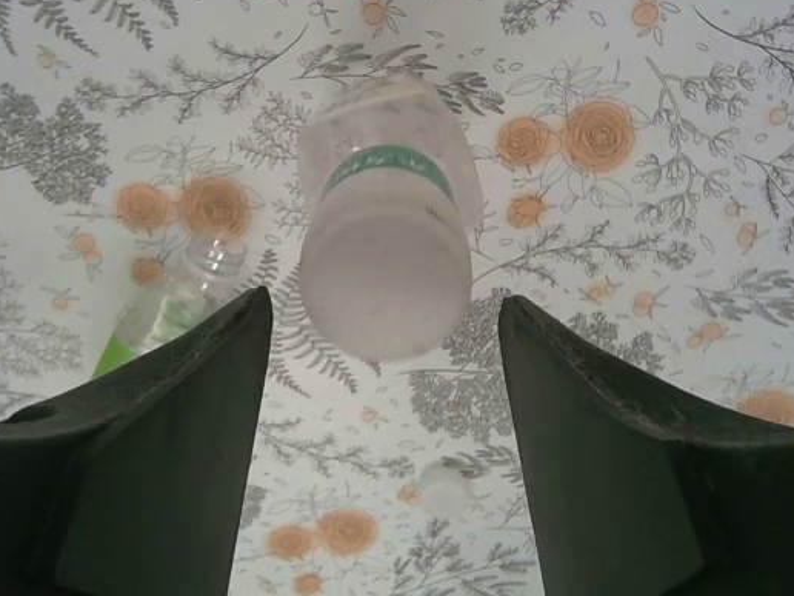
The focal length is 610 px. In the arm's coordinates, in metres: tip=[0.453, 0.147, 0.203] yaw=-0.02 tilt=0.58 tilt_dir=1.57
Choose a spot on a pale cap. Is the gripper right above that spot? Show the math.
Pale cap: pixel (385, 274)
Spot straight below the gripper: (383, 301)
Error right in the picture ≈ 0.001 m
Error up in the picture ≈ 0.012 m
Picture right, in the arm's axes = (cos(yaw), sin(yaw)) = (cos(-0.02), sin(-0.02)) = (1.000, -0.020)
Picture up, in the arm's axes = (-sin(yaw), cos(yaw)) = (0.020, 1.000)
Move = error right · picture right + error up · picture up = 0.001 · (1.000, -0.020) + 0.012 · (0.020, 1.000) = (0.001, 0.012) m
Goal = tip + move = (0.453, 0.147) + (0.001, 0.012) = (0.454, 0.159) m
Distance to move = √(0.001² + 0.012²) = 0.012 m
Lined up (within 0.02 m)? 0.012 < 0.02, so yes
